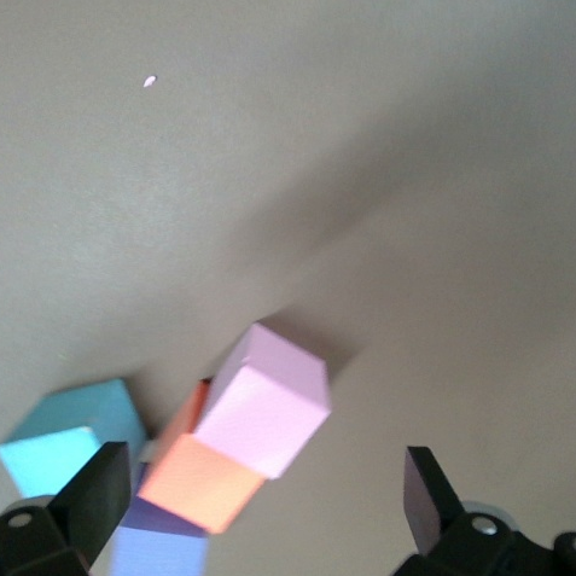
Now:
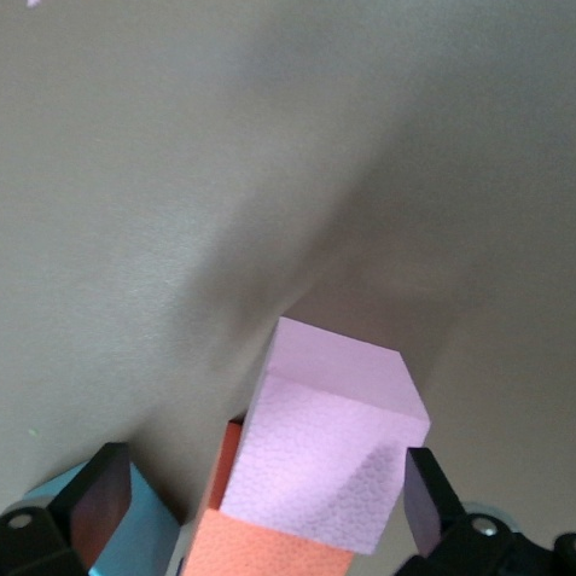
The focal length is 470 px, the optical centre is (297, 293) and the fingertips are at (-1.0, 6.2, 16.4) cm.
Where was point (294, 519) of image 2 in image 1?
[236, 452]
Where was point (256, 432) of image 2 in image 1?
[226, 398]
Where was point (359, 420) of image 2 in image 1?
[289, 402]
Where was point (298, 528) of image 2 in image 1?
[238, 457]
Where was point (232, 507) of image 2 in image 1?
[200, 436]
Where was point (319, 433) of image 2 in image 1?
[264, 404]
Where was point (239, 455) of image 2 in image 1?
[211, 408]
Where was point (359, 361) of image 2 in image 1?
[297, 364]
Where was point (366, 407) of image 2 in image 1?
[295, 396]
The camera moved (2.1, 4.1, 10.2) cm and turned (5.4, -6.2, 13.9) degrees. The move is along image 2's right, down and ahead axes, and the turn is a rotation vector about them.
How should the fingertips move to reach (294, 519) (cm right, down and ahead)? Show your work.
Same point in image 1: (236, 452)
Lens distortion: small
Corrected for the turn = (236, 452) rotated by (-5.4, 6.2, -13.9) degrees = (332, 506)
Parallax in x = 332 - 294 = 38 px
Pixels from centre = 332 - 297 = 35 px
Depth = (focal length * move right - pixels from centre * move ahead) / parallax = (470 * 2.1 - 35 * 10.2) / 38 = (987 - 357) / 38 = 630 / 38 = 16.6 cm
Right of the camera = (x - centre x) * depth / focal length = (294 - 297) * 16.6 / 470 = -0.1 cm
Down from the camera = (y - centre y) * depth / focal length = (519 - 293) * 16.6 / 470 = 8.0 cm
Offset = (right, down, depth) - fingertips = (-0.1, 8.0, 16.6) - (-1.0, 6.2, 16.4) = (0.9, 1.8, 0.2) cm
Between the fingers? no
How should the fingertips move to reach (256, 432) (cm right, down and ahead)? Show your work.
Same point in image 1: (226, 398)
Lens distortion: small
Corrected for the turn = (226, 398) rotated by (-5.4, 6.2, -13.9) degrees = (309, 453)
Parallax in x = 309 - 256 = 53 px
Pixels from centre = 309 - 297 = 12 px
Depth = (focal length * move right - pixels from centre * move ahead) / parallax = (470 * 2.1 - 12 * 10.2) / 53 = (987 - 122.4) / 53 = 864.6 / 53 = 16.3 cm
Right of the camera = (x - centre x) * depth / focal length = (256 - 297) * 16.3 / 470 = -1.4 cm
Down from the camera = (y - centre y) * depth / focal length = (432 - 293) * 16.3 / 470 = 4.8 cm
Offset = (right, down, depth) - fingertips = (-1.4, 4.8, 16.3) - (-1.0, 6.2, 16.4) = (-0.4, -1.4, -0.1) cm
Between the fingers? maybe
